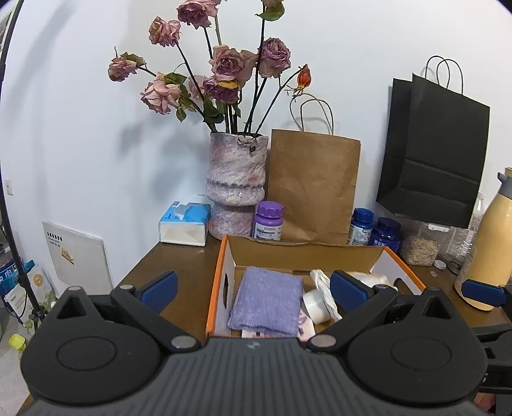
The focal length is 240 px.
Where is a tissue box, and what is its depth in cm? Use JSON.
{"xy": [186, 224], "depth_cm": 48.8}
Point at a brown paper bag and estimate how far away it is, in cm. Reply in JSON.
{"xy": [314, 182], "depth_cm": 50.7}
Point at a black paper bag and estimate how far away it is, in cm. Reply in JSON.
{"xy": [432, 166], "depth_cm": 41.9}
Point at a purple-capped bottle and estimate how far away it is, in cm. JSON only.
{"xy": [268, 221], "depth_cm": 49.5}
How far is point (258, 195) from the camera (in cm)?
50.9
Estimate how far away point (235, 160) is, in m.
0.460
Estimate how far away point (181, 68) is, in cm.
51.9
